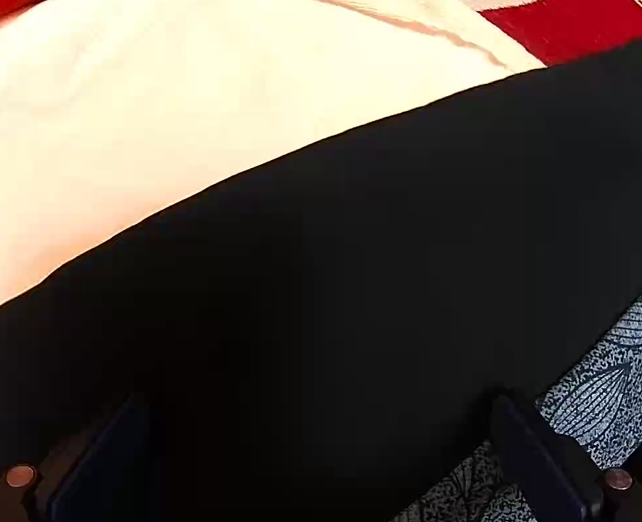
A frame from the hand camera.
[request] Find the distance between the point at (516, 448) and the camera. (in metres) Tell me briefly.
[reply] Approximately 0.084m.
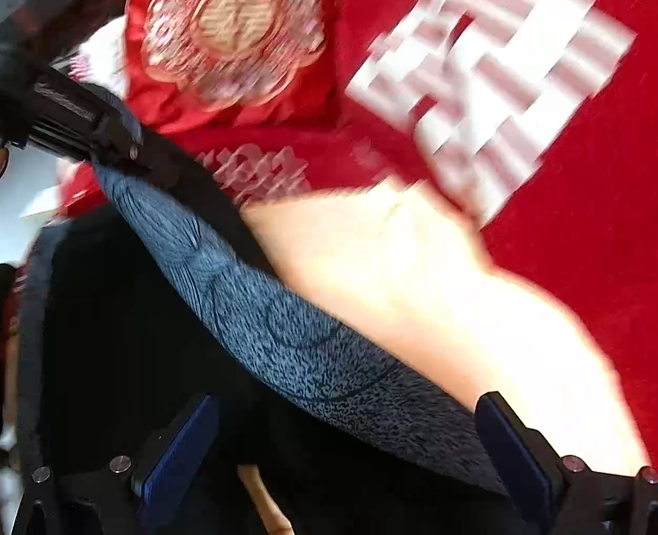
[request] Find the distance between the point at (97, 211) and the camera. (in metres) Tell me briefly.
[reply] Approximately 0.292m.
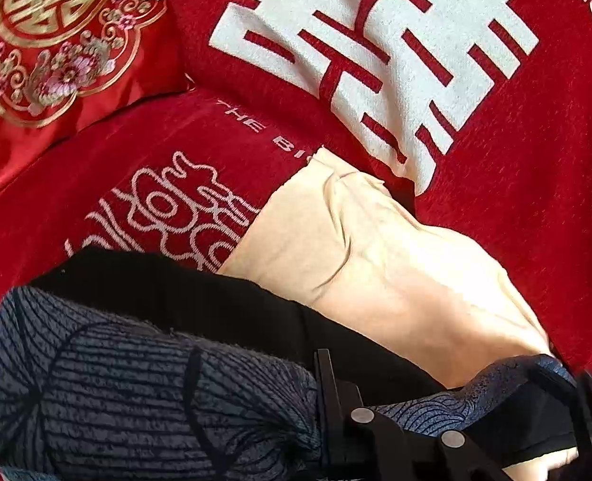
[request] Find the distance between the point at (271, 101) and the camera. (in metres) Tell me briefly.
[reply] Approximately 0.362m.
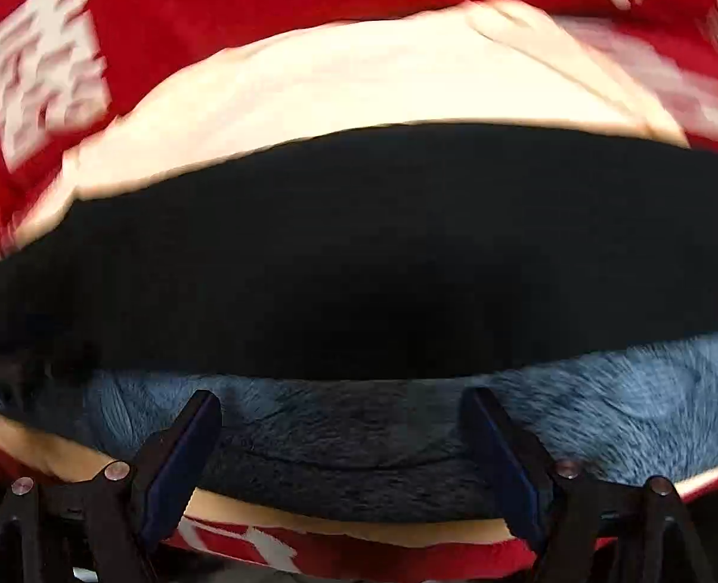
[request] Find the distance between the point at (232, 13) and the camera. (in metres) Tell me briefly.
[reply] Approximately 0.370m.
